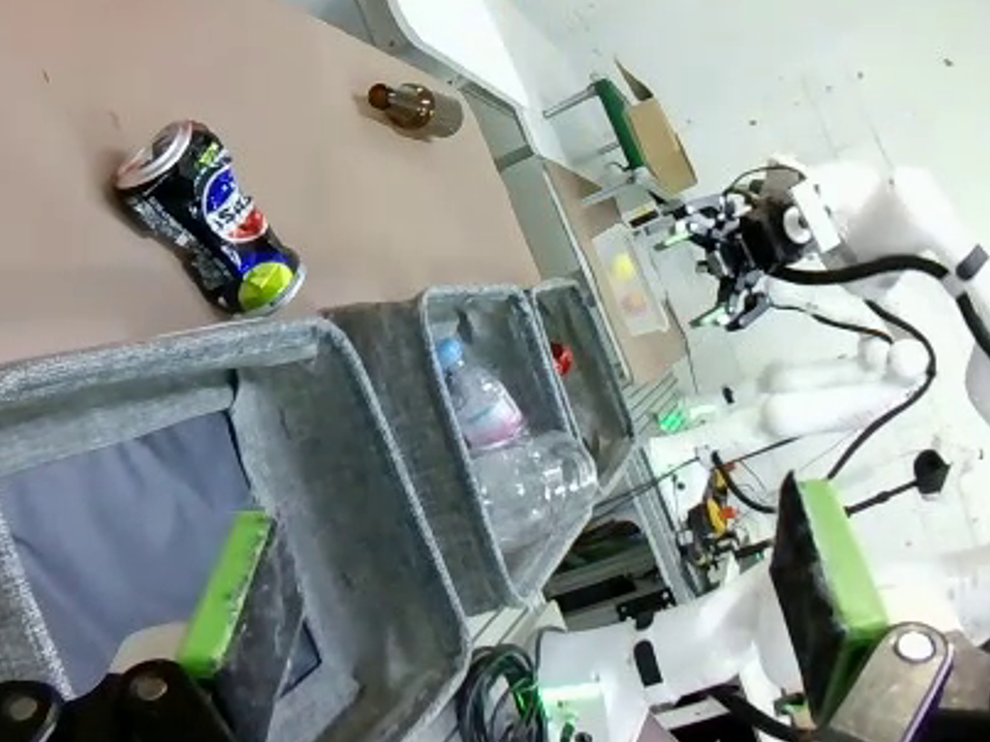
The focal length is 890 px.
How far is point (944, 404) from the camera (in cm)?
284.9
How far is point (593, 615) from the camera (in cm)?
227.5
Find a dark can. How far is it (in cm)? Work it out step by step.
Location: (180, 190)
Endpoints: (146, 150), (290, 298)
Apparent size = sqrt((290 - 146)^2 + (298 - 150)^2) = 206 px
Actual size ≈ 12.8 cm
Distance = focal length * actual size / apparent size = 890 * 12.8 / 206 = 55.3 cm
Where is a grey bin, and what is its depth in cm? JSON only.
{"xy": [291, 384], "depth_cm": 52.8}
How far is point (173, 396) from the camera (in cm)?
47.0
